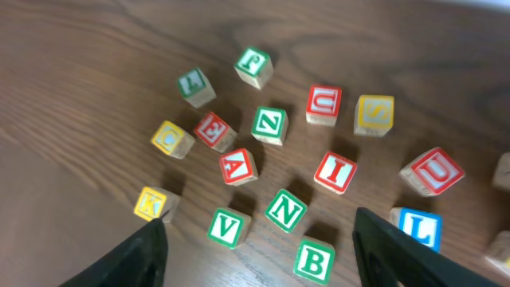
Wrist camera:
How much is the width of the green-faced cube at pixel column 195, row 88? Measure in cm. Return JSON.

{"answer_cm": 3}

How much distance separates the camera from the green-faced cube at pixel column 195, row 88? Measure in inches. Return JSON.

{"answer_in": 11}

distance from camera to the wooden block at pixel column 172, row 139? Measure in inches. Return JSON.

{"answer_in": 11}

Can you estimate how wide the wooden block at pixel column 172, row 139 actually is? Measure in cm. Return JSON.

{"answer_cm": 4}

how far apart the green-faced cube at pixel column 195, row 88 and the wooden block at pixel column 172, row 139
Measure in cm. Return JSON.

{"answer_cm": 6}

